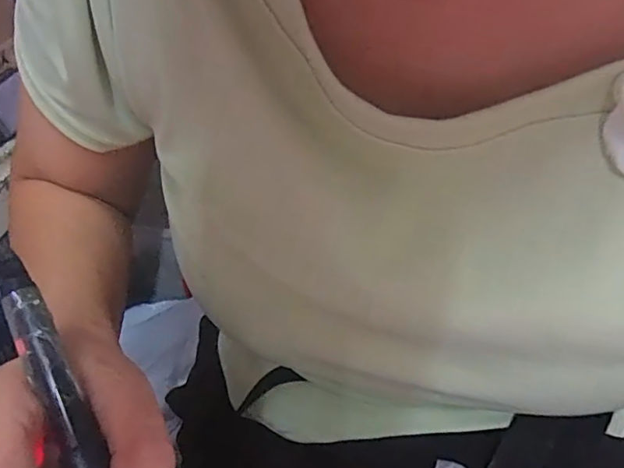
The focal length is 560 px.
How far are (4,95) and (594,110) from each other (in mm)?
560

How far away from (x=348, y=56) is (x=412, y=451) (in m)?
0.25

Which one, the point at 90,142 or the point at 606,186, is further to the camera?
the point at 90,142

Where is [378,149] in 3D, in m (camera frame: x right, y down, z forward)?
(0.022, -0.030, 0.223)

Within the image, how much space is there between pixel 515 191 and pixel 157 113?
159 mm

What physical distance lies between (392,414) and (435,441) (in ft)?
0.10

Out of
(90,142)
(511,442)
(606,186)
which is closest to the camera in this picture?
(606,186)

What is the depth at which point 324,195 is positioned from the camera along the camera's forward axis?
0.23 m

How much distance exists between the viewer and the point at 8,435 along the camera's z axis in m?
0.15

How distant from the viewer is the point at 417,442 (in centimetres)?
35.8

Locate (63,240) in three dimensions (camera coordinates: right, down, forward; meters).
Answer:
(-0.161, 0.004, 0.337)

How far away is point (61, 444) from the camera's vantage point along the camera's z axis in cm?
16.9

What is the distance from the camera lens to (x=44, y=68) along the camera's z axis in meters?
0.29

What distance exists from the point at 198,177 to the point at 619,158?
158 millimetres

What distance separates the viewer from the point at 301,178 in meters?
0.23

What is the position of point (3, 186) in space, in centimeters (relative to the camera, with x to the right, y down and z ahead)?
(-29.7, -4.6, 49.6)

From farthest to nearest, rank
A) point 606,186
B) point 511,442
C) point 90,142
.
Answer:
point 511,442, point 90,142, point 606,186

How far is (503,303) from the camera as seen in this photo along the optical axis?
0.762ft

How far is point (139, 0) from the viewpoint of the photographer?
239mm

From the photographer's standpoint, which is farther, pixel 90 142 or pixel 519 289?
pixel 90 142

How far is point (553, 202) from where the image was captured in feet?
0.72
